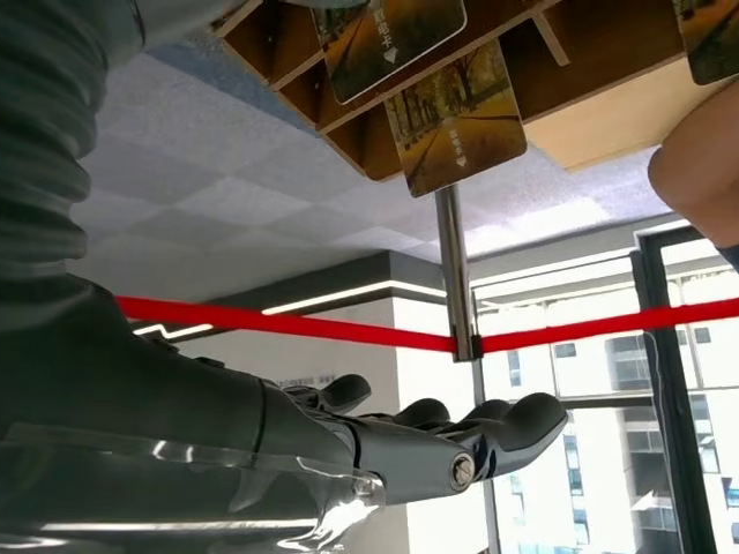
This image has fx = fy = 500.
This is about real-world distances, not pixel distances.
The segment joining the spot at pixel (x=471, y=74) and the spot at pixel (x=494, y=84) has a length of 0.4 inches.
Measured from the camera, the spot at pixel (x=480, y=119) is 6.8 inches away.
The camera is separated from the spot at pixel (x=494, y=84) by 6.6 inches.
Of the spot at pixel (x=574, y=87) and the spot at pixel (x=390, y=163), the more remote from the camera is the spot at pixel (x=390, y=163).
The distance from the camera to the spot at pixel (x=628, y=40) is 5.7 inches.
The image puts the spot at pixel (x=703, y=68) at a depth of 5.1 inches.
